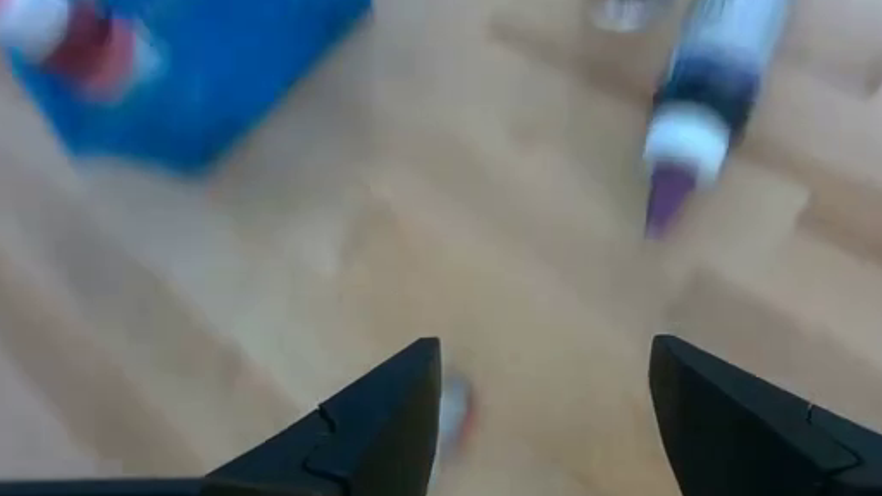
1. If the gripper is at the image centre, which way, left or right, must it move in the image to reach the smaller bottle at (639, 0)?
right
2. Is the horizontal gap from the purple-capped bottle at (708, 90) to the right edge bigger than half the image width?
no
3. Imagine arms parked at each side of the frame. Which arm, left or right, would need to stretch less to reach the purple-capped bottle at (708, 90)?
right
